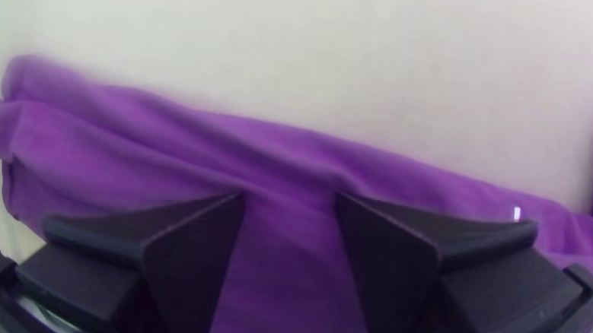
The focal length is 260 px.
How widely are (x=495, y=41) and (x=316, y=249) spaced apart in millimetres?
141

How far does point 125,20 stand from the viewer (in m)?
0.121

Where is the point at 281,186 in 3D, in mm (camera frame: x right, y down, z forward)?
(-6, 8, 109)

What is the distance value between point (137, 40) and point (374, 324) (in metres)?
0.182

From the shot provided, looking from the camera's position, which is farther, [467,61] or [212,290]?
[467,61]

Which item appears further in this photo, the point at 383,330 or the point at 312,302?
the point at 312,302

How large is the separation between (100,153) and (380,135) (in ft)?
0.468

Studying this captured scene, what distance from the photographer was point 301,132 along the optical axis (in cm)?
11.7

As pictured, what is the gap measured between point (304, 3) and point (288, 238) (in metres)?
0.109

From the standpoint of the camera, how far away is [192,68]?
12.2cm

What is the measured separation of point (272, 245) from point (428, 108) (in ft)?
0.315

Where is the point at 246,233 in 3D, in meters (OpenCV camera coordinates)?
(-0.022, 0.030, 0.112)

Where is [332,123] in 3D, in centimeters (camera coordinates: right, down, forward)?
(1.7, -2.0, 11.9)

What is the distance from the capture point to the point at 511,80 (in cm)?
10.0

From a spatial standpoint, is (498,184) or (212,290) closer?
(212,290)

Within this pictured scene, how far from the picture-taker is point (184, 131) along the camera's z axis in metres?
0.107

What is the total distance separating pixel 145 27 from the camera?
0.394 feet

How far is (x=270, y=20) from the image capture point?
112mm

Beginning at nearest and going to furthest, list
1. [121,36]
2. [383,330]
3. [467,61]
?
[383,330] → [467,61] → [121,36]

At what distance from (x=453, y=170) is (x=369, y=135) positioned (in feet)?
0.160

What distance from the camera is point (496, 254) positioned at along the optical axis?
0.133 ft

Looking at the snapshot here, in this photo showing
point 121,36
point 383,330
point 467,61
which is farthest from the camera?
point 121,36

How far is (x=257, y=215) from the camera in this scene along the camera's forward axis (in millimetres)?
111
